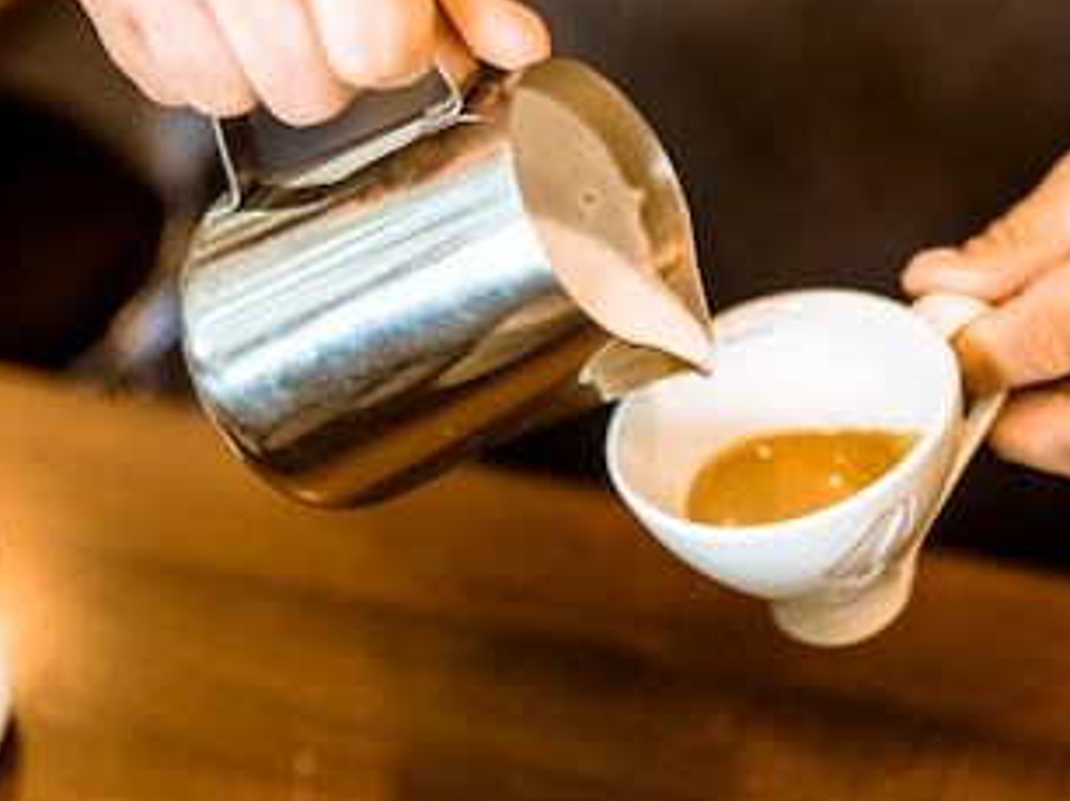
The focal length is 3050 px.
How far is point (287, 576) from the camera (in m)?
0.83
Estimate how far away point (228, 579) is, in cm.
83.5
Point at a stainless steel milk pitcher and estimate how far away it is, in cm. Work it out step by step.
Location: (440, 280)
Edge pixels: (196, 377), (677, 189)
Size in the image = √((677 − 196)² + (377 − 189)²) = 516 px
True size ≈ 11.5 cm
Distance from the camera = focal length × true size ÷ size in the image = 3050 × 11.5 ÷ 516 = 68.0 cm
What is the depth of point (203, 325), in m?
0.69
